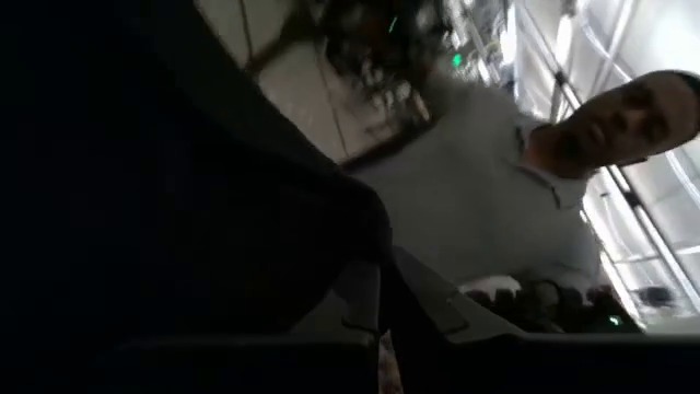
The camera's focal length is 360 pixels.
Could you estimate how much farther the surface at x=443, y=333 is from the camera than the surface at x=576, y=343? Answer in cm. Roughly is fine. Just the number.
Answer: 2
Could you estimate how much farther the surface at x=410, y=276 is from the camera than the surface at x=464, y=328? Answer in cm. Roughly is fine. Just the number.
Answer: 2
Could you estimate how much farther the surface at x=606, y=195 is from the camera than the surface at x=433, y=323? Answer in cm. Roughly is fine. Just the number.
Answer: 392
Estimate the camera's range to the surface at x=363, y=325. Answer in cm. Roughly is fine. Just the number.
Answer: 6
Measure the surface at x=576, y=343 to the surface at x=410, y=276, straight line. Answer in cm. Roughly is fine. Just the number.
Answer: 5
Distance from the surface at x=433, y=323 to the surface at x=606, y=195? Answer in cm. Roughly is fine. Just the number.
Answer: 486
